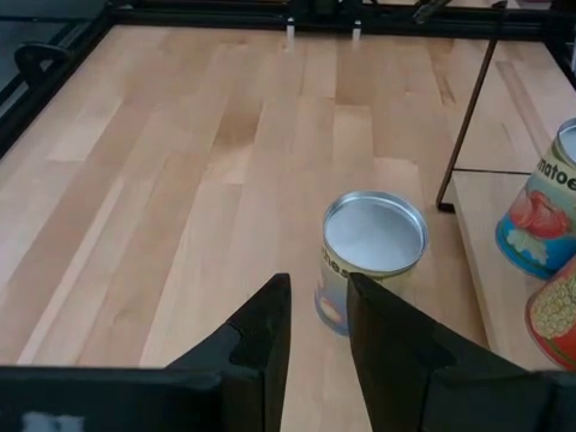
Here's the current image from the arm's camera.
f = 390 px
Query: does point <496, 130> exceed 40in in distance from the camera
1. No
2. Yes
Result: 1. No
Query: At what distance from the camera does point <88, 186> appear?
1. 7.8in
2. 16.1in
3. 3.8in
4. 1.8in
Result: 2. 16.1in
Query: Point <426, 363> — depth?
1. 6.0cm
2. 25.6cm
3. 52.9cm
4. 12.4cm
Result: 1. 6.0cm
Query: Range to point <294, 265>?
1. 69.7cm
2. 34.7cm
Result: 2. 34.7cm
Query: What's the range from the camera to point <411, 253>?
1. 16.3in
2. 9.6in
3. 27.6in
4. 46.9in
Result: 2. 9.6in
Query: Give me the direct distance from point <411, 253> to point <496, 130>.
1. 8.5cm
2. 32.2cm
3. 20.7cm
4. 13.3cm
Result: 2. 32.2cm
